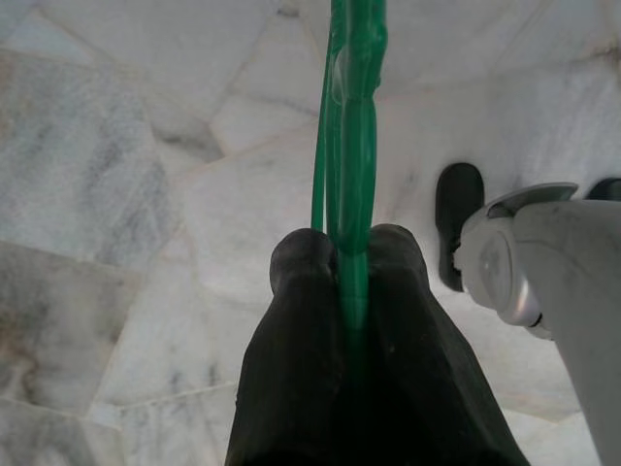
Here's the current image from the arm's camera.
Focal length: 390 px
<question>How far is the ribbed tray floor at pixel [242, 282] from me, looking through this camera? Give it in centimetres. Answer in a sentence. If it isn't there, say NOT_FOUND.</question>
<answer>NOT_FOUND</answer>
<question>What's the camera depth reading for pixel [239, 261]? Give it in centimetres. Answer in a sentence.</question>
<answer>Pixel [239, 261] sits about 66 centimeters away.</answer>
<question>How far apart are pixel [20, 112] and the pale marble floor at pixel [116, 194] in real space, point to point? Give it in centimetres. Tell me briefly. If it isn't there, say NOT_FOUND.</question>
<answer>Straight line: 21 centimeters.</answer>
